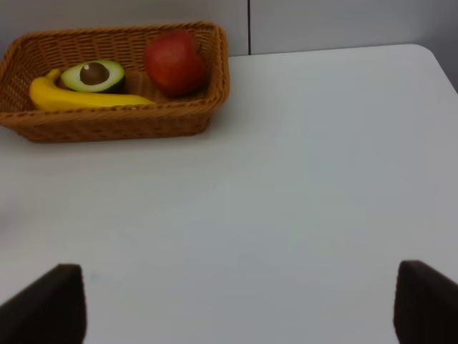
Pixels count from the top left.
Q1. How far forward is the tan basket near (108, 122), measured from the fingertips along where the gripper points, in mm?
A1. About 386 millimeters.

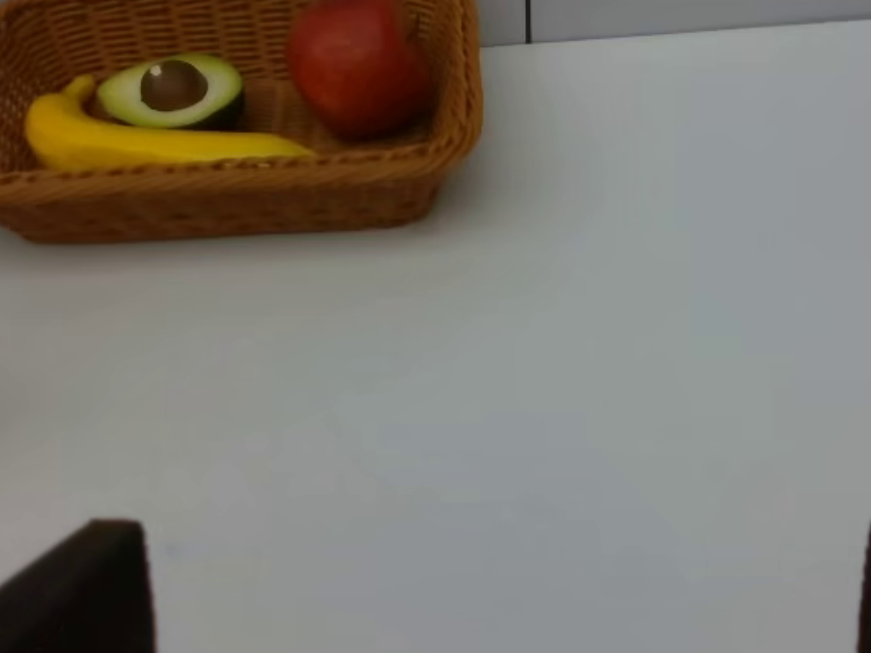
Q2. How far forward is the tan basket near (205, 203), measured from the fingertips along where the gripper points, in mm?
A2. About 393 millimeters.

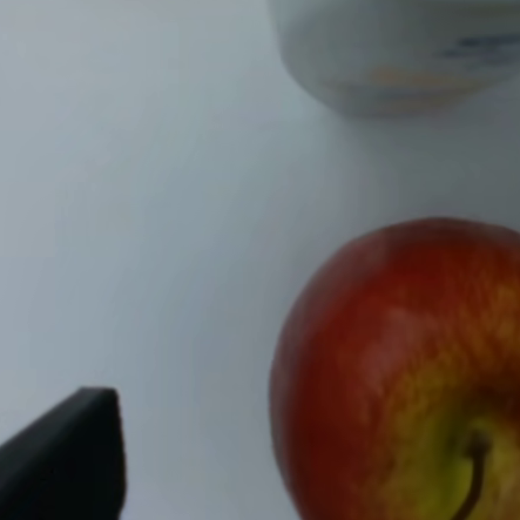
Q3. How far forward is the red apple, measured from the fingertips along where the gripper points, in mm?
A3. About 9 millimeters.

